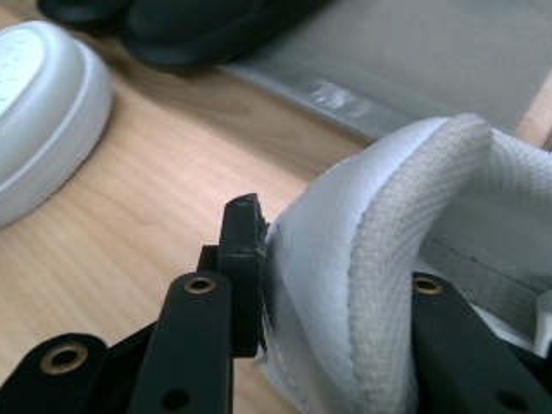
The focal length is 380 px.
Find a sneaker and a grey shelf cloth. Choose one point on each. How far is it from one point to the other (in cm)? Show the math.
Sneaker: at (2, 109), depth ≈ 19.6 cm
Grey shelf cloth: at (385, 64), depth ≈ 24.3 cm
Difference across the image ≈ 22.1 cm
Depth difference = 24.3 - 19.6 = 4.7 cm
Distance = √(difference across the image² + depth difference²) = √(22.1² + 4.7²) = 22.6 cm
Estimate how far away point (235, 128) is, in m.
0.238
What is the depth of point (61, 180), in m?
0.233
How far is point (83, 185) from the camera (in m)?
0.236
